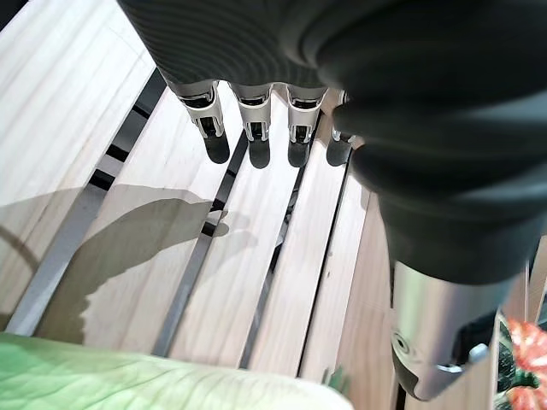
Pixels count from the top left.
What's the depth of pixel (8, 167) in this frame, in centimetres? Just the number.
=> 13.1
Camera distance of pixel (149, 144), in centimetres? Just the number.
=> 18.4
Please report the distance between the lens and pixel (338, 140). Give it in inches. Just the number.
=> 6.2
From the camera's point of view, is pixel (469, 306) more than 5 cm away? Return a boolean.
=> True
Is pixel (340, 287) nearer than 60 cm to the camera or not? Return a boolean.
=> True
